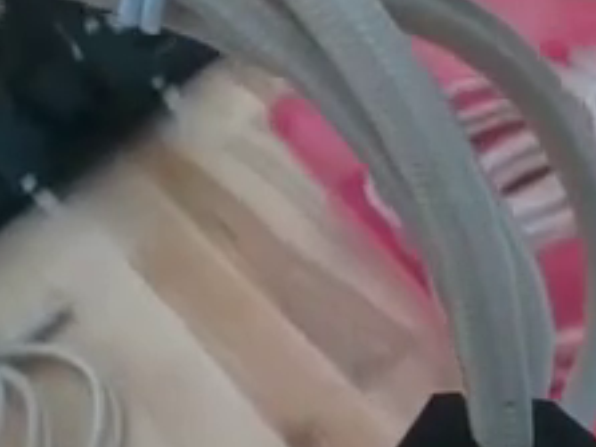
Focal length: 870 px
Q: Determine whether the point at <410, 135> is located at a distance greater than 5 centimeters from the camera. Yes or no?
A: Yes.
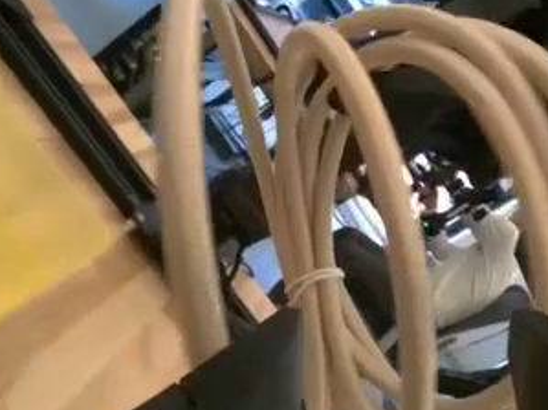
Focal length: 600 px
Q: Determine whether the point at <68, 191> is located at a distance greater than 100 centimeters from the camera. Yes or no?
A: No.
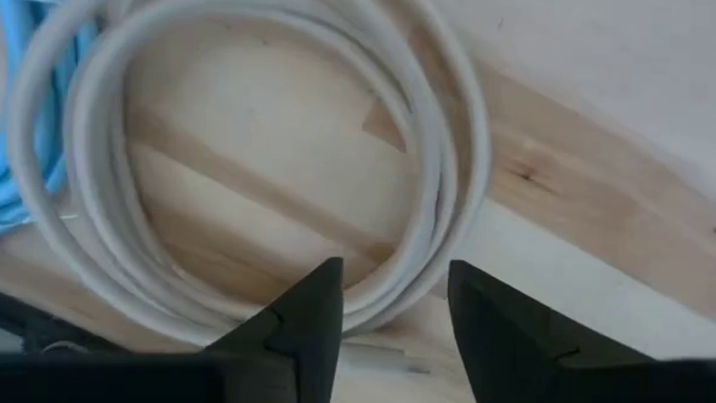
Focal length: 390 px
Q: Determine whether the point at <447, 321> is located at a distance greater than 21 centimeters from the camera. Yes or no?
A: No.
